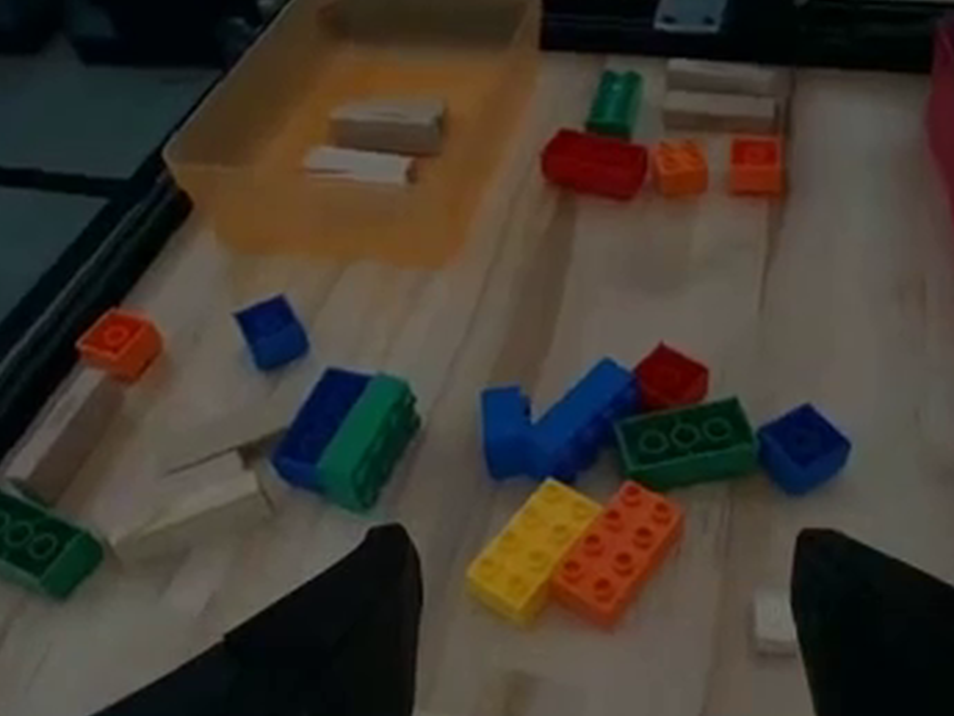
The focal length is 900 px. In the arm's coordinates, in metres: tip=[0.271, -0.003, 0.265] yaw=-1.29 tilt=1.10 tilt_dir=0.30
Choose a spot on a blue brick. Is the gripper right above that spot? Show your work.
Blue brick: pixel (803, 446)
Spot straight below the gripper: below the picture
Error right in the picture ≈ 0.107 m
Error up in the picture ≈ 0.222 m
Picture right, in the arm's axes = (cos(yaw), sin(yaw)) = (cos(-1.29), sin(-1.29)) = (0.277, -0.961)
Picture up, in the arm's axes = (-sin(yaw), cos(yaw)) = (0.961, 0.277)
Move = error right · picture right + error up · picture up = 0.107 · (0.277, -0.961) + 0.222 · (0.961, 0.277) = (0.243, -0.041) m
New position = tip + move = (0.271, -0.003) + (0.243, -0.041) = (0.514, -0.044) m
Length of the move = √(0.243² + (-0.041)²) = 0.246 m
Lined up (within 0.02 m)? 0.246 ≥ 0.02, so no
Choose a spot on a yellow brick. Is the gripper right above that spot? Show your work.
Yellow brick: pixel (515, 565)
Spot straight below the gripper: below the picture
Error right in the picture ≈ -0.030 m
Error up in the picture ≈ 0.165 m
Picture right, in the arm's axes = (cos(yaw), sin(yaw)) = (cos(-1.29), sin(-1.29)) = (0.277, -0.961)
Picture up, in the arm's axes = (-sin(yaw), cos(yaw)) = (0.961, 0.277)
Move = error right · picture right + error up · picture up = -0.030 · (0.277, -0.961) + 0.165 · (0.961, 0.277) = (0.150, 0.075) m
New position = tip + move = (0.271, -0.003) + (0.150, 0.075) = (0.421, 0.072) m
Length of the move = √(0.150² + 0.075²) = 0.168 m
Lined up (within 0.02 m)? 0.168 ≥ 0.02, so no
